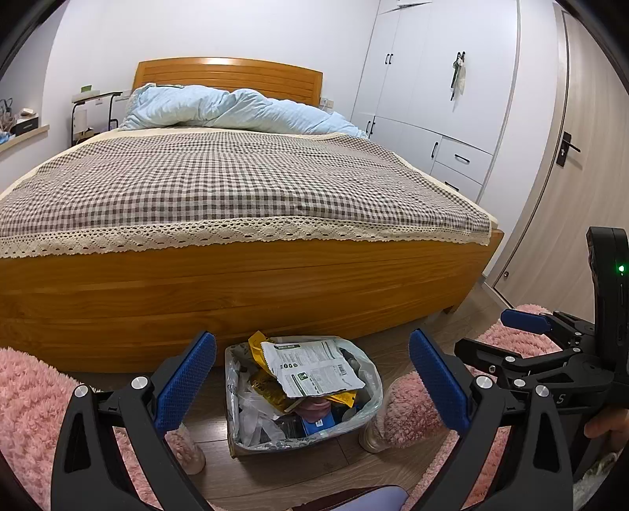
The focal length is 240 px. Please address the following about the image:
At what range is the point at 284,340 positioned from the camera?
0.453 meters

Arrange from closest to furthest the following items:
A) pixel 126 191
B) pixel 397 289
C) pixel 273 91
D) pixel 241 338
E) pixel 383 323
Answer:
1. pixel 126 191
2. pixel 241 338
3. pixel 397 289
4. pixel 383 323
5. pixel 273 91

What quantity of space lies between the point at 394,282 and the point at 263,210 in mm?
364

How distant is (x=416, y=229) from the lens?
455mm

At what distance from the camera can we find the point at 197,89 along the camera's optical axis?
3.309ft

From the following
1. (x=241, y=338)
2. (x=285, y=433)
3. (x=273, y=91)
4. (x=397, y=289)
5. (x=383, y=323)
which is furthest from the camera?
(x=273, y=91)

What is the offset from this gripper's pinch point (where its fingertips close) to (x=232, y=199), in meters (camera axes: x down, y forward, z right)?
(-0.125, 0.188, -0.111)

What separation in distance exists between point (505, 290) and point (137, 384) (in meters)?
1.523

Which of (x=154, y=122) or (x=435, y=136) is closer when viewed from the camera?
(x=154, y=122)

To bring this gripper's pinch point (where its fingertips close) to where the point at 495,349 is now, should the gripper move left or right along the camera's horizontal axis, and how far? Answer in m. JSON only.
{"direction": "right", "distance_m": 0.120}

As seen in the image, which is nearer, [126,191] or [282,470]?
[126,191]

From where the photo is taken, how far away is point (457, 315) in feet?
3.053

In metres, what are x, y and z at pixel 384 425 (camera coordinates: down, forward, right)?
(0.338, 0.410, 0.153)

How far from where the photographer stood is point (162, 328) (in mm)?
368

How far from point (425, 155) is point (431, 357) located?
1.773 metres

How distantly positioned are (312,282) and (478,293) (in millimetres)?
1154

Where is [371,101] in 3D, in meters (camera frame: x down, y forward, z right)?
(-1.575, 1.907, 0.580)

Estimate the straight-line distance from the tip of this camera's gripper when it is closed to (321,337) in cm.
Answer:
36.8

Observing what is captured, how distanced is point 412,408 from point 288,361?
0.830 feet

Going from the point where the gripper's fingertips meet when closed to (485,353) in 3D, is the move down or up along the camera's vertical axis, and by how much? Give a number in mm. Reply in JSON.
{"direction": "down", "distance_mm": 24}

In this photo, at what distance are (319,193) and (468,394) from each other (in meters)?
0.352

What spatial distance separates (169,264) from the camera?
0.304 m

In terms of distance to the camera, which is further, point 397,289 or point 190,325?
point 397,289

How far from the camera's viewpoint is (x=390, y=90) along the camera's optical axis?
1644mm

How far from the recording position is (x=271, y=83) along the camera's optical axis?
67.56 inches

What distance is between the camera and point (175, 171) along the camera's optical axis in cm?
34.4

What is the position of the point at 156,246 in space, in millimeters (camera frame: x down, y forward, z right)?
(-24, 278, -209)
